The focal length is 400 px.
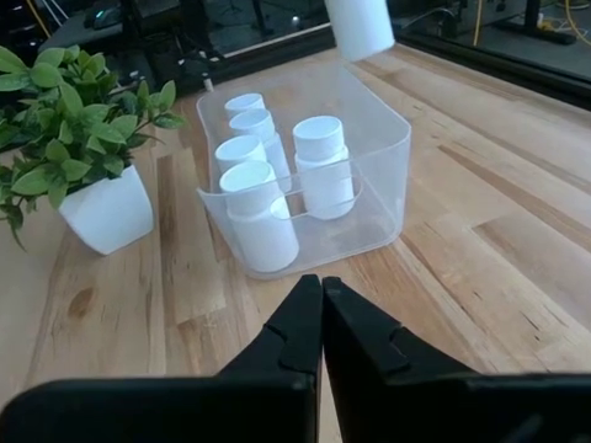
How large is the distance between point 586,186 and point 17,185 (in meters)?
0.397

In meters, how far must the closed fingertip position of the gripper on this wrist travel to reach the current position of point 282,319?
0.034

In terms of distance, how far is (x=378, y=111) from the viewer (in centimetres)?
29.6

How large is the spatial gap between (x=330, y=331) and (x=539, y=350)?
0.175 m

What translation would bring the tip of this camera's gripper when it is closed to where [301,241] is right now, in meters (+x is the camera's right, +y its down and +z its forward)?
(-0.005, -0.005, 0.161)

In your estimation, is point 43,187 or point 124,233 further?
point 124,233

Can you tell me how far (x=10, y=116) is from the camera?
27.3 centimetres

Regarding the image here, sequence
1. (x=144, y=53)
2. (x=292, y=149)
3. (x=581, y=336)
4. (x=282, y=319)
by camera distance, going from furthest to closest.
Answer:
(x=144, y=53), (x=292, y=149), (x=581, y=336), (x=282, y=319)

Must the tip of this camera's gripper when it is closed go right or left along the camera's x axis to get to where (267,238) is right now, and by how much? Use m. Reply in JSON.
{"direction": "left", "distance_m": 0.027}

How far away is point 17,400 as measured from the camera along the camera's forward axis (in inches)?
1.33

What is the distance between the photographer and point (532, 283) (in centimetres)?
23.9

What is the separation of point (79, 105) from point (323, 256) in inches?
7.61

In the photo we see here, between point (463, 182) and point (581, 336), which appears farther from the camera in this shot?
point (463, 182)

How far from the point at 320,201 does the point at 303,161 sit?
5.1cm

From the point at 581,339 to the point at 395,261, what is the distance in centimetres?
11.0

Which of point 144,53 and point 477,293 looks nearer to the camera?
point 477,293

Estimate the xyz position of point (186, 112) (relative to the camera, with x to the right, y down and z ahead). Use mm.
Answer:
(-168, -167, 604)

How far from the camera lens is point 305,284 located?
0.098 m

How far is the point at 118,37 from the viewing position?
107.5 cm

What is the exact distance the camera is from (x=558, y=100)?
1.309ft

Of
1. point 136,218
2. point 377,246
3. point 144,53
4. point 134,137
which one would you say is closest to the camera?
point 377,246

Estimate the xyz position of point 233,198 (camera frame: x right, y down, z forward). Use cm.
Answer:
(-3.8, -1.4, 24.3)

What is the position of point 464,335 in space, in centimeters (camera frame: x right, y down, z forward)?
(9.4, 6.3, 22.1)

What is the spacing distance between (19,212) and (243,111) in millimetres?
196

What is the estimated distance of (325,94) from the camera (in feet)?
1.339

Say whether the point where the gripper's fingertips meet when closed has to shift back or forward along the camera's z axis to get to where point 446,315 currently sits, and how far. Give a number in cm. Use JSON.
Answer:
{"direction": "forward", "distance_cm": 12.4}

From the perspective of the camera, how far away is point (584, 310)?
218 millimetres
